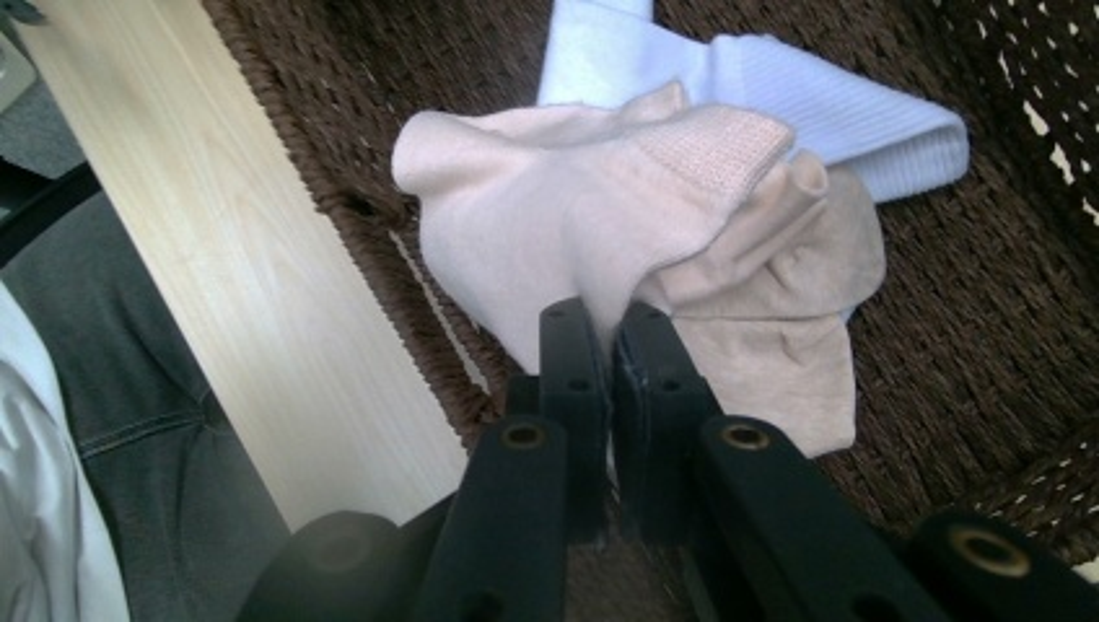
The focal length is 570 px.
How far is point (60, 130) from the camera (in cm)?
115.1
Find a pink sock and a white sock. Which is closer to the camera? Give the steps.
Pink sock: at (584, 221), depth ≈ 12.6 cm
White sock: at (804, 104), depth ≈ 24.1 cm
Comparison: 12.6 < 24.1
Closer: pink sock
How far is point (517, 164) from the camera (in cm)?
14.6
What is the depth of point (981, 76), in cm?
25.3
